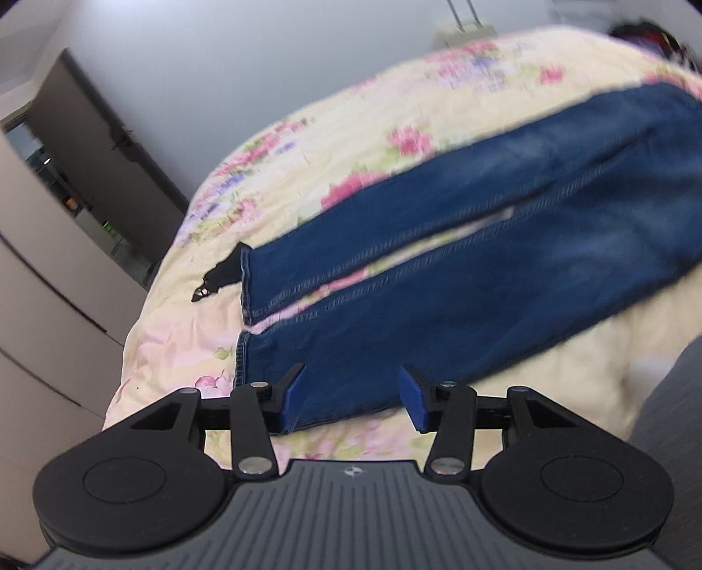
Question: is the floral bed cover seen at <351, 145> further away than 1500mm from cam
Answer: nope

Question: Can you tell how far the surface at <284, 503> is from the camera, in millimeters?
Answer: 49mm

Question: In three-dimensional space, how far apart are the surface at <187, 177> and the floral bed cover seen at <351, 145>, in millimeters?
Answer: 2141mm

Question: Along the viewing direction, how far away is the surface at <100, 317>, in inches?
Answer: 51.9in

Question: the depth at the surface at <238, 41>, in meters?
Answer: 1.589m

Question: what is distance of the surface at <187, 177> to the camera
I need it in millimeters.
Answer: 2259mm

